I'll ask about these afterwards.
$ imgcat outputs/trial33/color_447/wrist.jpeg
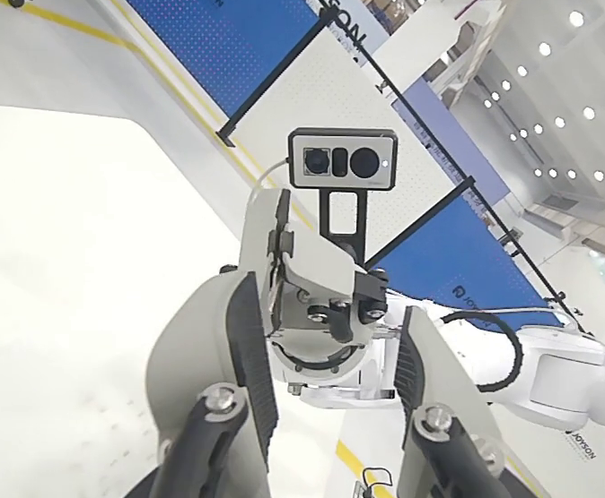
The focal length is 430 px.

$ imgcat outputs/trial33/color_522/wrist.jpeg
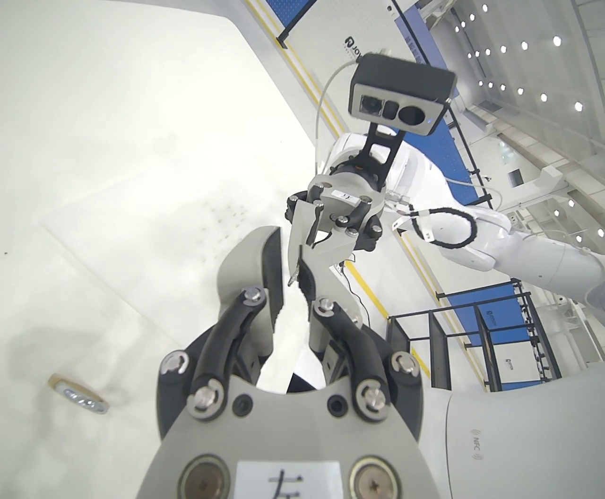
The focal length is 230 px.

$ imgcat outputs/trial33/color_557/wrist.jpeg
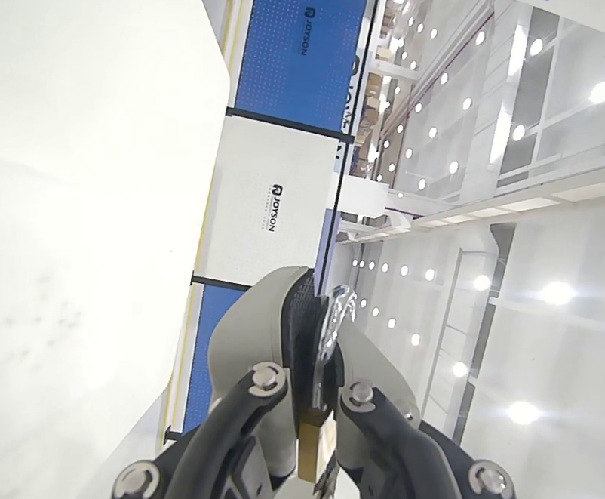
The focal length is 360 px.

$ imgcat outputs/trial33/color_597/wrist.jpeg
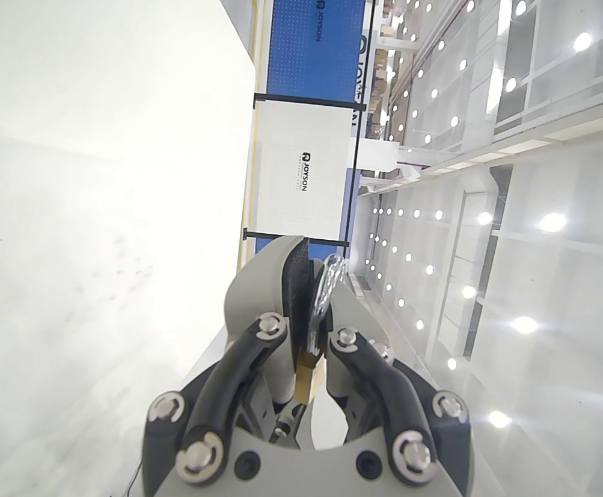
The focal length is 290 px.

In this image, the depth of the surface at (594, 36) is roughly 503.6 centimetres.
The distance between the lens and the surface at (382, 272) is 1167.3 centimetres.
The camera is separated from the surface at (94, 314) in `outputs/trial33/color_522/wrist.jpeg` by 19.5 centimetres.
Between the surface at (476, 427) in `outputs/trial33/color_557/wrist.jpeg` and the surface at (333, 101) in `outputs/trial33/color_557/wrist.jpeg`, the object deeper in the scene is the surface at (476, 427) in `outputs/trial33/color_557/wrist.jpeg`.
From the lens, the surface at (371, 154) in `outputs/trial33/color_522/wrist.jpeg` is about 24.2 centimetres away.
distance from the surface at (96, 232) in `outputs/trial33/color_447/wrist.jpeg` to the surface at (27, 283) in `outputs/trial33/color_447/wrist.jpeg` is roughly 12.9 centimetres
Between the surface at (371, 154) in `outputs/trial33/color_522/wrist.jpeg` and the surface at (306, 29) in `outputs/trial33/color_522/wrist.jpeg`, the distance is 322.7 centimetres.
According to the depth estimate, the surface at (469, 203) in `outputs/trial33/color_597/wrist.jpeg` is 860.6 centimetres from the camera.
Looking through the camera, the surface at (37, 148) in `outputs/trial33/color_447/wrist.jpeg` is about 53.4 centimetres away.
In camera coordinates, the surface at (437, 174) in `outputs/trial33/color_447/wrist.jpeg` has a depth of 306.4 centimetres.
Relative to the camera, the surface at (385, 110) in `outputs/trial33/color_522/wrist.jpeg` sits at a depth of 16.1 centimetres.
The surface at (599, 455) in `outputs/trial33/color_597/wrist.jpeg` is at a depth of 455.0 centimetres.
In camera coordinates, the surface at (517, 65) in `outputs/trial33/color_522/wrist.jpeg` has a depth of 376.3 centimetres.
